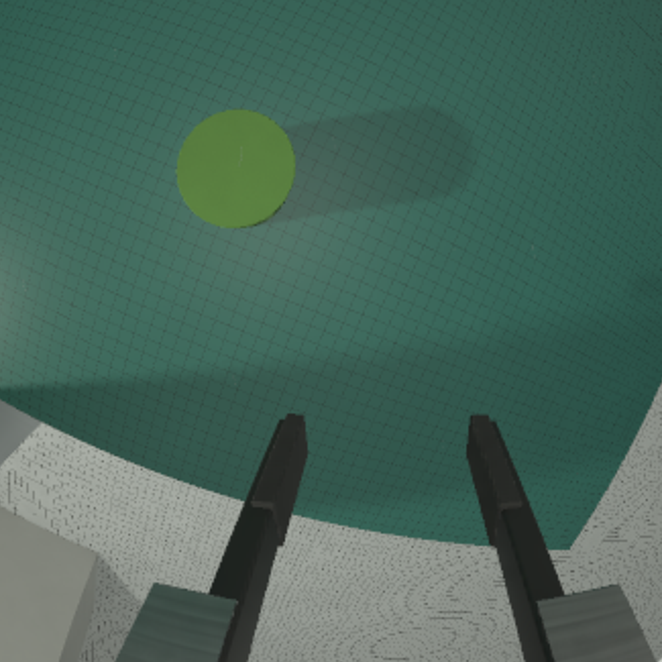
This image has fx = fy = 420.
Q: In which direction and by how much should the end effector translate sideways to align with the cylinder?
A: 0.064 m to the left
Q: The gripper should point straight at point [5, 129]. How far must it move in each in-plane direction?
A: 0.238 m to the left, then 0.131 m up
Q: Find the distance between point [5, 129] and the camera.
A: 0.171 m
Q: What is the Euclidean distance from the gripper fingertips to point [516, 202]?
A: 0.198 m
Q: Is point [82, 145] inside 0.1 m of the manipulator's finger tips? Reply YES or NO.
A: NO
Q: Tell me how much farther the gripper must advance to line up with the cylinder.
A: 0.065 m
